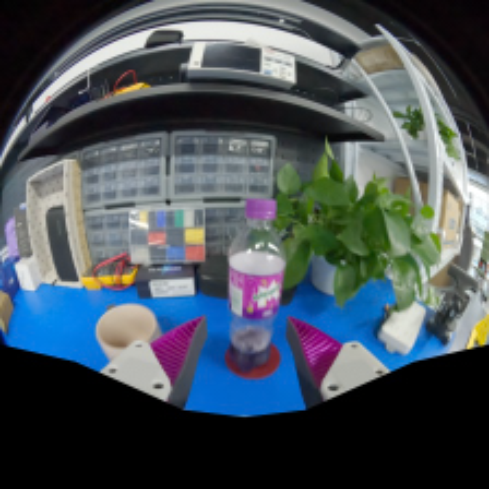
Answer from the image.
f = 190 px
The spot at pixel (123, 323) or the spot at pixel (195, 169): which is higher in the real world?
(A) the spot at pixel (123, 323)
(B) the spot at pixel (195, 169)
B

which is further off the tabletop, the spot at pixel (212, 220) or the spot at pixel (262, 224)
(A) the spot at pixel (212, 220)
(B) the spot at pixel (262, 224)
B

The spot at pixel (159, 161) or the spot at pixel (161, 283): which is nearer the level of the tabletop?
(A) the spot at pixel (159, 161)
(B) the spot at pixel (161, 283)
B

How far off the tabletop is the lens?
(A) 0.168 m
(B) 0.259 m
B

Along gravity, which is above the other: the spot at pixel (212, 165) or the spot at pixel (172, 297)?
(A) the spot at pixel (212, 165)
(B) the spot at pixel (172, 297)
A

